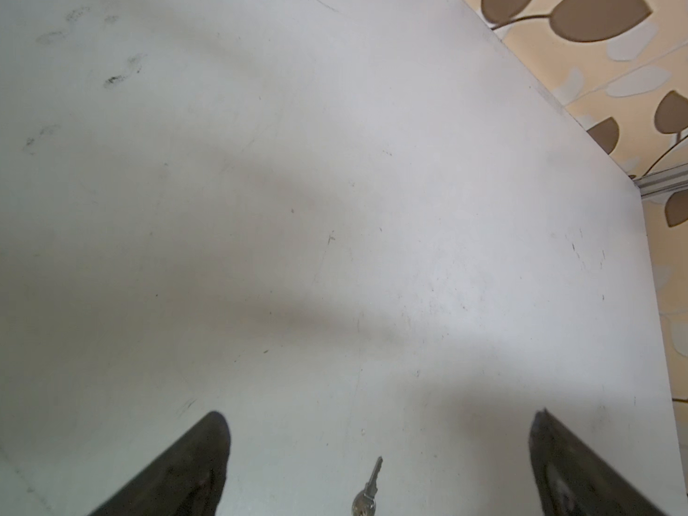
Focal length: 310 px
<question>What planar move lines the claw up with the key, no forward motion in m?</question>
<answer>left 0.008, then down 0.114</answer>
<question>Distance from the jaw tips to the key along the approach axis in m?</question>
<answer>0.041</answer>
